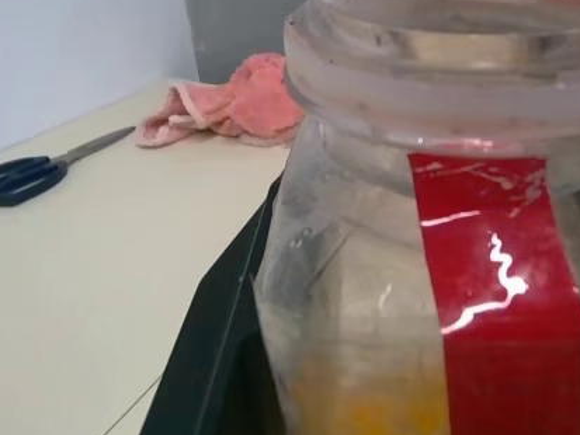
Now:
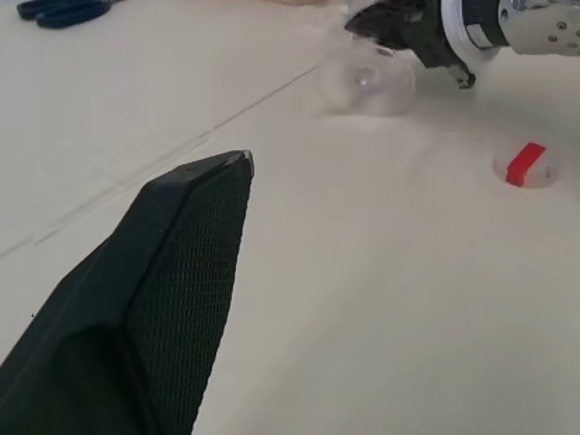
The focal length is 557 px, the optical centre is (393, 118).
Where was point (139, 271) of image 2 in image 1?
on the gripper
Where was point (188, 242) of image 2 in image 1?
on the gripper
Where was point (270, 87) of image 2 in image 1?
hidden
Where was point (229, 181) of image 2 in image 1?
on the gripper
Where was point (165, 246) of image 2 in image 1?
on the gripper
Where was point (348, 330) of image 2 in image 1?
out of view
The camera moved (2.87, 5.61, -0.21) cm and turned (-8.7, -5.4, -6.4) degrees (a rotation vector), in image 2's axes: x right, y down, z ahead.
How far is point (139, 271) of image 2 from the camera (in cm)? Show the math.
Match in image 1: it moves with the camera, so can't triangulate
Estimated depth ≈ 6.2 cm
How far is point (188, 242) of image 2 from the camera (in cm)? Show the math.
Match in image 1: it moves with the camera, so can't triangulate
Estimated depth ≈ 7.3 cm
